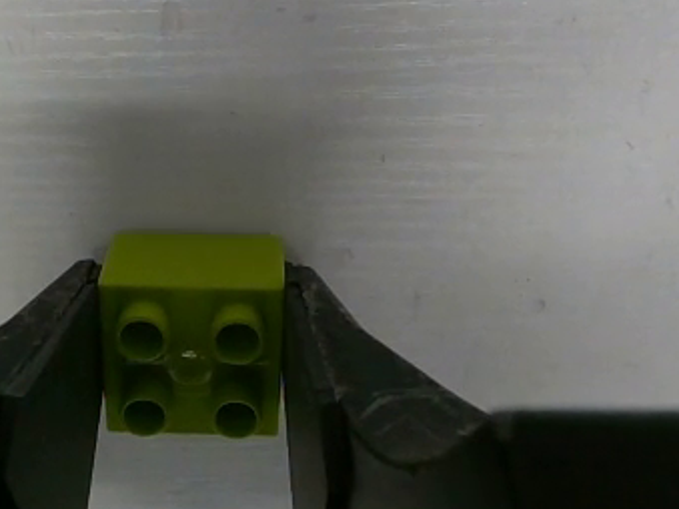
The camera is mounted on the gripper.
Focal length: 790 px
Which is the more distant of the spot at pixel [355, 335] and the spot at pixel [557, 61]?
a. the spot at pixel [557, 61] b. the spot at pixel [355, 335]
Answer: a
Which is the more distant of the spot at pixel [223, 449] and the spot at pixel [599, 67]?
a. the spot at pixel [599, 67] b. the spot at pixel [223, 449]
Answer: b
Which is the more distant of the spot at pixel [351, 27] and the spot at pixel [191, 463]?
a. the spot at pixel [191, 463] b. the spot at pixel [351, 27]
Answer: a
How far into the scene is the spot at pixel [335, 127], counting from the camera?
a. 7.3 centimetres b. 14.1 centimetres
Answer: b
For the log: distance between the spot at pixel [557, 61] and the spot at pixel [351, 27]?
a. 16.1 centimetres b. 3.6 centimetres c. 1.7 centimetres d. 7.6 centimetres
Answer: b
